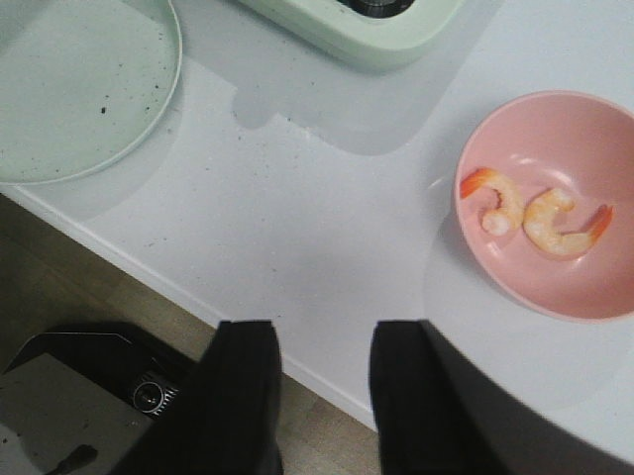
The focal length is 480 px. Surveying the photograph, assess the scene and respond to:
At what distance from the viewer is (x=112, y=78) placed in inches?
13.33

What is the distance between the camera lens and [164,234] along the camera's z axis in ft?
1.027

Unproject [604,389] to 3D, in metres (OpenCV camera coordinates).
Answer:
(0.175, 0.100, 0.302)

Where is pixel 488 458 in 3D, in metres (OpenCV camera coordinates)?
(0.022, 0.031, 0.064)

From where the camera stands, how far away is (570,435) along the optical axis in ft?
0.227

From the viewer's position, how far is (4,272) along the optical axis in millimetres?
1081

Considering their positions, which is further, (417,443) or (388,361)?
(388,361)

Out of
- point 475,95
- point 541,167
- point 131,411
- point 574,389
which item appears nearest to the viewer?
point 574,389

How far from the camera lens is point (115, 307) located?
1.072m

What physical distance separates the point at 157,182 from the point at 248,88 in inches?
3.66

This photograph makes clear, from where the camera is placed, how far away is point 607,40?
37.6 centimetres

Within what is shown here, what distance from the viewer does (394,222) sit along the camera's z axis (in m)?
0.326

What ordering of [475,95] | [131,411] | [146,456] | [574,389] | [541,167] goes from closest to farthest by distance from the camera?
[146,456] < [574,389] < [541,167] < [475,95] < [131,411]

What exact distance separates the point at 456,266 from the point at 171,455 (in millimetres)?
274

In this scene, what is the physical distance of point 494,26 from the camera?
37.3 cm

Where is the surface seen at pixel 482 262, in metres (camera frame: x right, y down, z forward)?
(0.086, 0.019, 0.259)

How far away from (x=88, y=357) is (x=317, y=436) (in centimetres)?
48.3

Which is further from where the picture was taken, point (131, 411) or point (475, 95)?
point (131, 411)

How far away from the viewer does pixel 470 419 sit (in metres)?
0.072

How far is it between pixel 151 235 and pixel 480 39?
0.279m

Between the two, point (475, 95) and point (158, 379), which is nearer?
point (475, 95)

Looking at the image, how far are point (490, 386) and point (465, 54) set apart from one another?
332 mm

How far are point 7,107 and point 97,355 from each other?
0.724m
